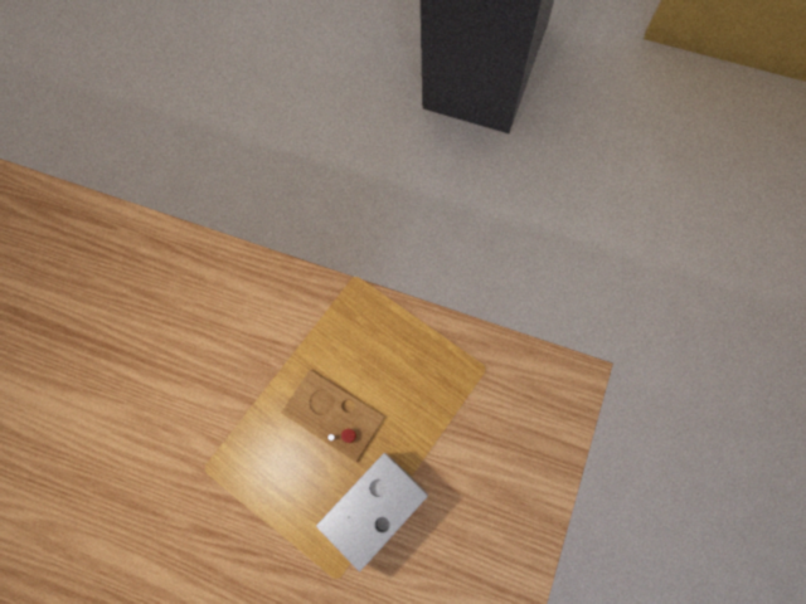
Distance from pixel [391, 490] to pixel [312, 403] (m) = 0.200 m
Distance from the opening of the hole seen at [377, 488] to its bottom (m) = 0.015 m
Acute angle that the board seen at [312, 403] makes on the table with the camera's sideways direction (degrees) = 32 degrees
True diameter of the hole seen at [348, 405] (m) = 0.022 m
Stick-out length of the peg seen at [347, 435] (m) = 0.020 m
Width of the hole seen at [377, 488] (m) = 0.025 m
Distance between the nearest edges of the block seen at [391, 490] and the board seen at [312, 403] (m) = 0.026 m
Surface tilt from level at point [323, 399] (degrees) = 1 degree
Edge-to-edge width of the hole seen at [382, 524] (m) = 0.022 m
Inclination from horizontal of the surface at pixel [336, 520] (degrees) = 0 degrees
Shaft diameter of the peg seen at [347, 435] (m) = 0.022 m
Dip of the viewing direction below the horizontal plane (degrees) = 75 degrees
